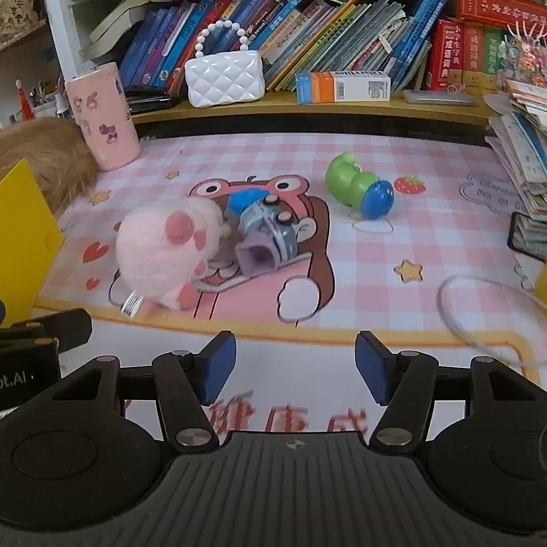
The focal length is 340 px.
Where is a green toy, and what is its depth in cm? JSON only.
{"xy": [357, 188], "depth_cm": 31.9}
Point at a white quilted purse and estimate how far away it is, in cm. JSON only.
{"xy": [225, 77], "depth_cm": 48.6}
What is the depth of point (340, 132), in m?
0.535
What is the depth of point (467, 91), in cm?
50.9
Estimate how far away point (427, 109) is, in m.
0.464
